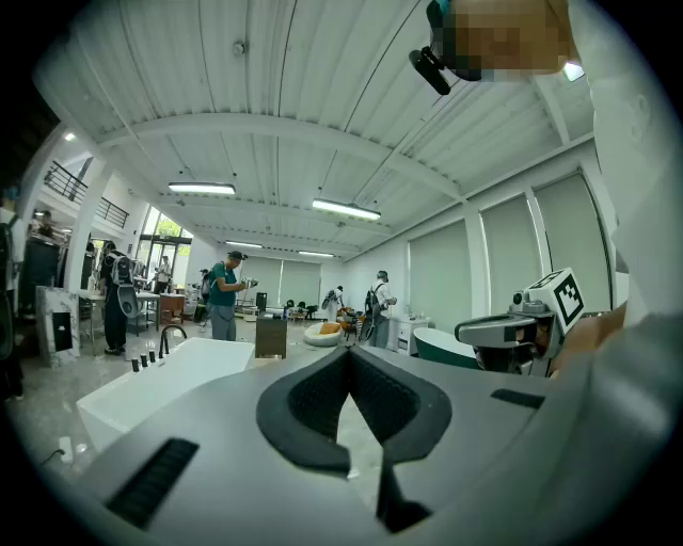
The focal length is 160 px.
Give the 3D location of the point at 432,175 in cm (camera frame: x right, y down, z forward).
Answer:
(123.3, -134.7, 188.1)

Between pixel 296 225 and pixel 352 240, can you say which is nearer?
pixel 296 225

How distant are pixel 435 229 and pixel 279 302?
4.918 metres

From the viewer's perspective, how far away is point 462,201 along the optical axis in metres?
2.173

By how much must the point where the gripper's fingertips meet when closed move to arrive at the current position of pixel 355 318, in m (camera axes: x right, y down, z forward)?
(0.311, 1.194, 4.108)

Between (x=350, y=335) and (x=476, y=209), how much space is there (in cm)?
398.7

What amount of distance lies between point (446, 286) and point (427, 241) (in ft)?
3.404

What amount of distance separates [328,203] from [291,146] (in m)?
0.962

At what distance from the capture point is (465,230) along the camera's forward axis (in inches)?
91.31

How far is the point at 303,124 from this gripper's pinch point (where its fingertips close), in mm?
2075

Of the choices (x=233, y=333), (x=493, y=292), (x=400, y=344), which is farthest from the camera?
(x=400, y=344)

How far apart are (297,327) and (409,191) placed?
15.046 ft

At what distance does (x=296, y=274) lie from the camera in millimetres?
5175

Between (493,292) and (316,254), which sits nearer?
(493,292)

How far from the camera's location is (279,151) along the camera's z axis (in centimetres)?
173.5

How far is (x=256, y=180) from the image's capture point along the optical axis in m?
2.272

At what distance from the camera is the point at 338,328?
3.908 metres

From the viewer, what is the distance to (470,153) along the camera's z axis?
1.444 meters

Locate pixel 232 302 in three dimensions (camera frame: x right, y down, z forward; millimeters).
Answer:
(-1561, 425, 1970)

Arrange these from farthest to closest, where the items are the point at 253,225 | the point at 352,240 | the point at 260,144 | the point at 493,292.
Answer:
the point at 352,240
the point at 253,225
the point at 493,292
the point at 260,144

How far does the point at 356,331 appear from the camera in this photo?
4.086 metres

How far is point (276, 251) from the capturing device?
4.992 meters

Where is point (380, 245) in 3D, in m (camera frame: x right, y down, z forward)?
(1.052, -0.758, 4.552)

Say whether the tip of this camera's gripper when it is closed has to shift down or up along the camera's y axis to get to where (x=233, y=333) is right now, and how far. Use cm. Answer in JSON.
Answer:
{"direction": "down", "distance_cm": 88.4}

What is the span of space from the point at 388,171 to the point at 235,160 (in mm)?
2226

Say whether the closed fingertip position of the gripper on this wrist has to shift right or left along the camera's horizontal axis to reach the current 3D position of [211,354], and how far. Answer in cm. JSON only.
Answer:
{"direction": "left", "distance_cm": 119.0}
